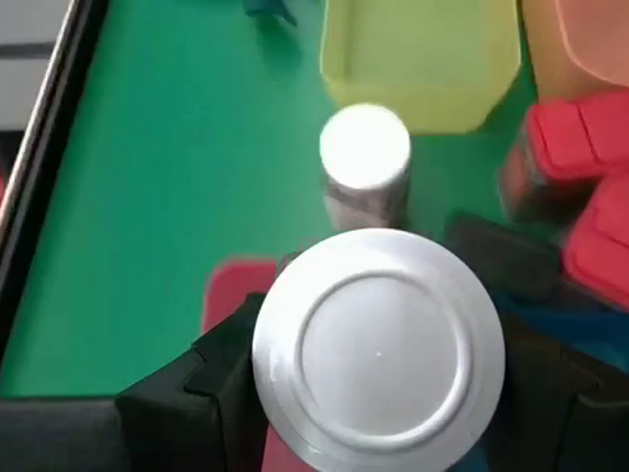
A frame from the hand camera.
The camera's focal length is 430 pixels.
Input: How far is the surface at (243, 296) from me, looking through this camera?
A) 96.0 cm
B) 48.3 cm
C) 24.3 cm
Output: C
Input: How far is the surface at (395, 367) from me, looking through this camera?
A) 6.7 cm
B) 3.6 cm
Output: A
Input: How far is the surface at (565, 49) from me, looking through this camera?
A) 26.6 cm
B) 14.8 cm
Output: A
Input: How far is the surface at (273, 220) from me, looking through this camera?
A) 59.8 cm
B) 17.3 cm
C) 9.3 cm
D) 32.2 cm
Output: D
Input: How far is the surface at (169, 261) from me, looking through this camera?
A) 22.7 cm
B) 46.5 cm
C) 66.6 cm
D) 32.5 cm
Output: D
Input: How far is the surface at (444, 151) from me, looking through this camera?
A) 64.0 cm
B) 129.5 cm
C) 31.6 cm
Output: C
